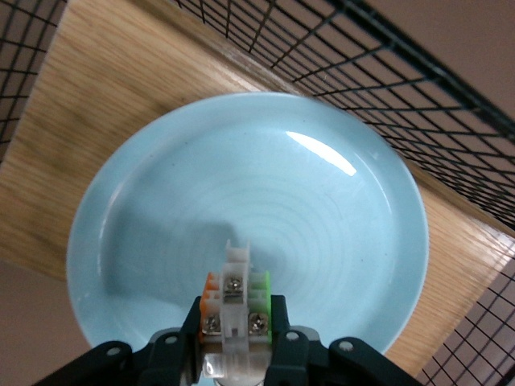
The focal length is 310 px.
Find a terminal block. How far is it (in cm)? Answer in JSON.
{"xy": [234, 301], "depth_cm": 12.7}
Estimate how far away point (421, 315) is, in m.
0.210
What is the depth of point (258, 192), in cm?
16.5
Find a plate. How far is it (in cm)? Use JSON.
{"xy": [338, 233], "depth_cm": 17.8}
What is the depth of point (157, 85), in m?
0.147
